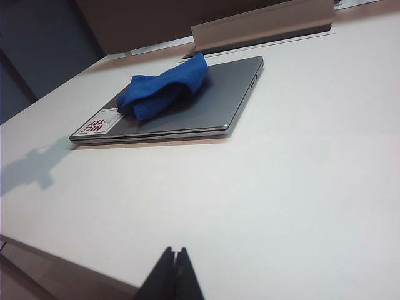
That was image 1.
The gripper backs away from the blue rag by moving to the right.
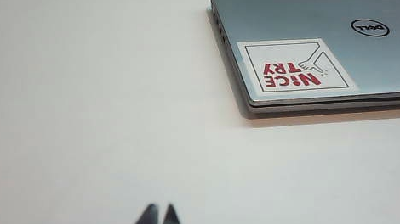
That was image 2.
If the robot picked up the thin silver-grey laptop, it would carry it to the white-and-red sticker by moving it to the left in the frame.
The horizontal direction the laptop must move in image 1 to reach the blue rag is left.
